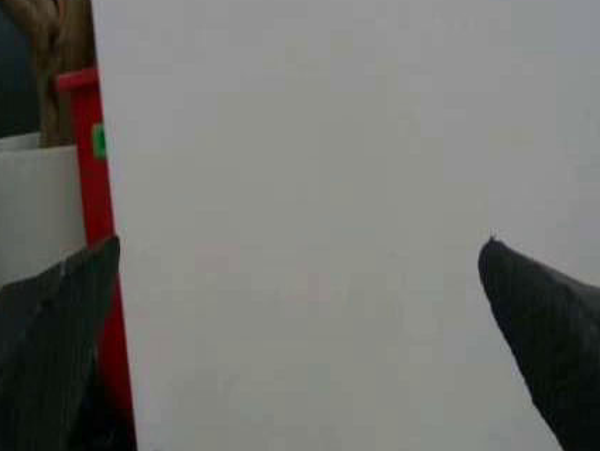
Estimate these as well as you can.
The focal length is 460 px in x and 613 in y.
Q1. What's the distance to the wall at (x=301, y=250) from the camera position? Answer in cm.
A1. 50.5 centimeters.

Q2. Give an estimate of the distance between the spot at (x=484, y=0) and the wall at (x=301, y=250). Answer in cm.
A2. 24.9 centimeters.

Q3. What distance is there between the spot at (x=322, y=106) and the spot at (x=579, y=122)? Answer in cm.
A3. 23.0 centimeters.

